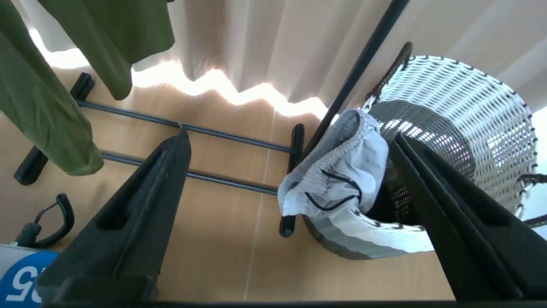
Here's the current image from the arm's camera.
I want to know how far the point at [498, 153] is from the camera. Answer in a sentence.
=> The point at [498, 153] appears at a camera distance of 0.627 meters.
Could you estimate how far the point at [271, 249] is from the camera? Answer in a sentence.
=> The point at [271, 249] is at a depth of 0.786 meters.
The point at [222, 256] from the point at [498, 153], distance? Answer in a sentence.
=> The vector from the point at [222, 256] to the point at [498, 153] has a length of 0.724 meters.
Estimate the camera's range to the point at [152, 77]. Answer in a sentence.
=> The z-distance from the camera to the point at [152, 77] is 0.919 meters.
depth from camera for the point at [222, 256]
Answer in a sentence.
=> The distance from the camera to the point at [222, 256] is 0.753 meters.
